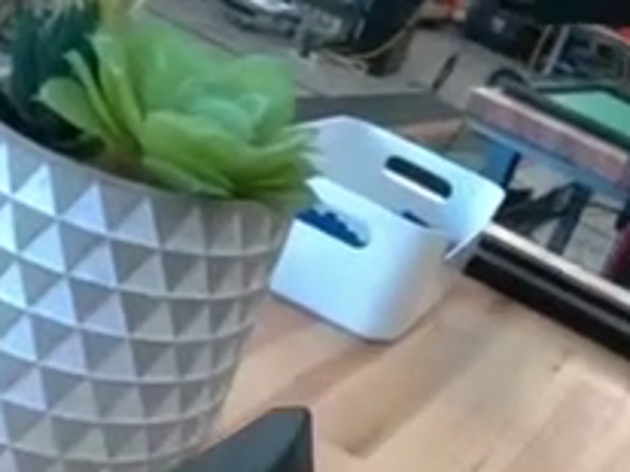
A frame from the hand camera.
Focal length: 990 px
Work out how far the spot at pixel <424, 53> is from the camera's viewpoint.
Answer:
Estimated at 5.592 metres.
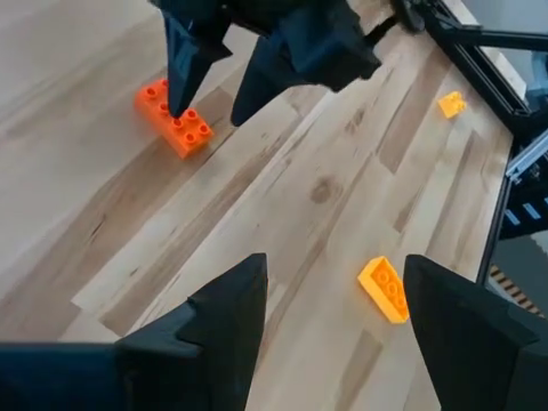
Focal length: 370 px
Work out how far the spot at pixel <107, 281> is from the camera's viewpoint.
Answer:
Estimated at 0.282 metres.
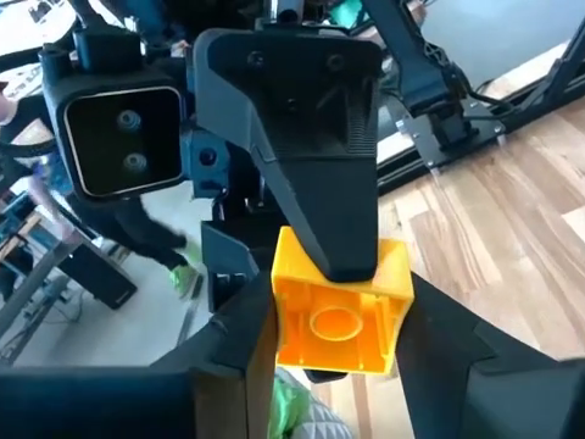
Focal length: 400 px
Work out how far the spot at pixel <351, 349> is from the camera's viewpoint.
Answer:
Estimated at 0.103 metres.
